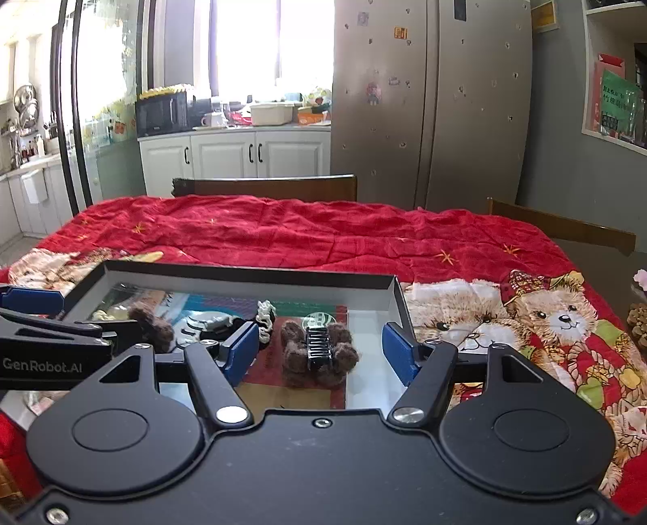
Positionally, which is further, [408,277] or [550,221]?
[550,221]

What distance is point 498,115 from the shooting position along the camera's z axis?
1058mm

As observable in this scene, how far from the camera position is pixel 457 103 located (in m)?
1.072

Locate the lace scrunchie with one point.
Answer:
[265, 318]

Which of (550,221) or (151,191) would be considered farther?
(151,191)

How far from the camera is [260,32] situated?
1704 millimetres

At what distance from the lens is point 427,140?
1.176m

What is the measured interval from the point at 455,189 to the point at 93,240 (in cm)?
132.5

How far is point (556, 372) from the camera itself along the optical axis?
19.3 cm

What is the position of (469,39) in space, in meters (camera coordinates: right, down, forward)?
(0.625, -0.911, 0.920)

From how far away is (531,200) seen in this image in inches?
45.28

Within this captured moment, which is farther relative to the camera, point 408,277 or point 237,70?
point 237,70

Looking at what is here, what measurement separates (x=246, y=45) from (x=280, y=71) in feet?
1.177

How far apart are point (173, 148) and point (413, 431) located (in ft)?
6.741

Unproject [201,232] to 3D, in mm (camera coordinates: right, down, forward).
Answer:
(-175, -31, 417)

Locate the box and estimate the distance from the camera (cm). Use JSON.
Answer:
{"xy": [251, 272], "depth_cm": 27.5}

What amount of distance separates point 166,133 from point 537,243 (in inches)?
79.23

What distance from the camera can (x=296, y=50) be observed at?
1.741 meters

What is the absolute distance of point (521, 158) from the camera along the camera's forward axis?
1.126m
